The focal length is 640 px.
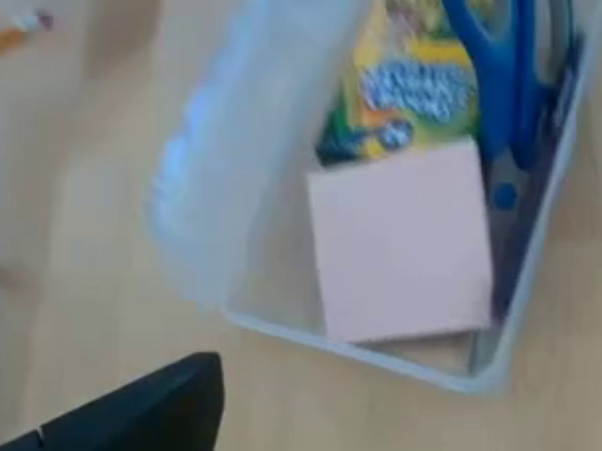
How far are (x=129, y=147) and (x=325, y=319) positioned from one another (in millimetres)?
164

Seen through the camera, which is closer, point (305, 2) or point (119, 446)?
point (119, 446)

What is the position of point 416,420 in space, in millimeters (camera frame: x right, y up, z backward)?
(49, -82, -260)

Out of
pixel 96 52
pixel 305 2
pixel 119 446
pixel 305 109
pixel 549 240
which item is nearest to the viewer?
pixel 119 446

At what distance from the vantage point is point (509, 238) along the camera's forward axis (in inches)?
10.46

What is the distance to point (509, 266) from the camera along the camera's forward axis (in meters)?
0.26

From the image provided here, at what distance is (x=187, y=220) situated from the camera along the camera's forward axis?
0.34 meters

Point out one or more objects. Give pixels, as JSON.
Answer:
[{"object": "clear box", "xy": [238, 218]}]

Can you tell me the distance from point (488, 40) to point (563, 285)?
0.11 meters

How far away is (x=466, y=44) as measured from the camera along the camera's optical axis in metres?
0.26

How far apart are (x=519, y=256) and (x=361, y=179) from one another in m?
0.07

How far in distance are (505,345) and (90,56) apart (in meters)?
0.30

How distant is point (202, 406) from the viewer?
102 mm

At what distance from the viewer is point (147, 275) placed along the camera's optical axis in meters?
0.34

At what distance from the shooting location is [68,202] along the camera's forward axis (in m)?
0.37

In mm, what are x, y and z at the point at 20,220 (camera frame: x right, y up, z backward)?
(-152, 1, -378)

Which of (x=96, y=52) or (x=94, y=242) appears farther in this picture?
(x=96, y=52)

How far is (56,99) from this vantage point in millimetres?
408
